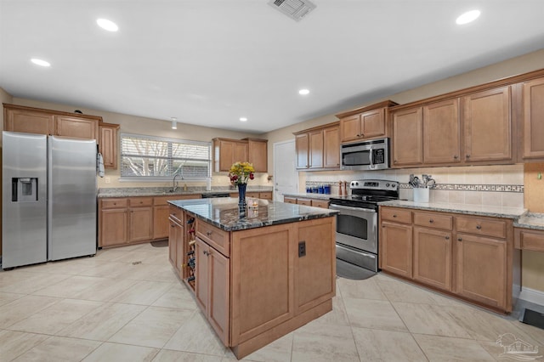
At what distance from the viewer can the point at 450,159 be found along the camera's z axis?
272 cm

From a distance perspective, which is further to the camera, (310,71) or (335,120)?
(335,120)

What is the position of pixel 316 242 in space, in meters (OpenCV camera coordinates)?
(0.39, 0.54, 2.07)

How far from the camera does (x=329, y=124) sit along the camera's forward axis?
429 centimetres

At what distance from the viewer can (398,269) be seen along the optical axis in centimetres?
288

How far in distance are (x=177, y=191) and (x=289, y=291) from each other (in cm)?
402

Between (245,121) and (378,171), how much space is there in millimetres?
2973

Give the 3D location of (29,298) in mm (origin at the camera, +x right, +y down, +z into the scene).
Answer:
(-2493, 1209, 2410)

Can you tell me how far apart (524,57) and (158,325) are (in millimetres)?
4444

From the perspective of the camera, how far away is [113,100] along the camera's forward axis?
153 inches

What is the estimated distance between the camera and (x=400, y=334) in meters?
1.90

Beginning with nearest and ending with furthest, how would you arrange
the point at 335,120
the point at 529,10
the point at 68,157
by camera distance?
the point at 529,10
the point at 68,157
the point at 335,120

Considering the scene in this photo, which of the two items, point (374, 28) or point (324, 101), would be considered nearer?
point (374, 28)

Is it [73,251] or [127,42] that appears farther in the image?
[73,251]

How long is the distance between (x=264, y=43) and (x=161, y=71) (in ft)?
4.65

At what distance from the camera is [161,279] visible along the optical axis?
289 centimetres

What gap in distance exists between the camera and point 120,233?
4.14m

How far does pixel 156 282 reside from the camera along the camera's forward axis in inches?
110

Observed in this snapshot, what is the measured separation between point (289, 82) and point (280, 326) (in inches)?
112

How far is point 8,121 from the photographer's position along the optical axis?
3441 millimetres

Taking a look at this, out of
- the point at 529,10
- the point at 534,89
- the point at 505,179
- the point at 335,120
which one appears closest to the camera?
the point at 529,10

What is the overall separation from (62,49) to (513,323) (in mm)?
4966

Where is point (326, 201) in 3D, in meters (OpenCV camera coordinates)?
(0.88, 0.34, 3.79)
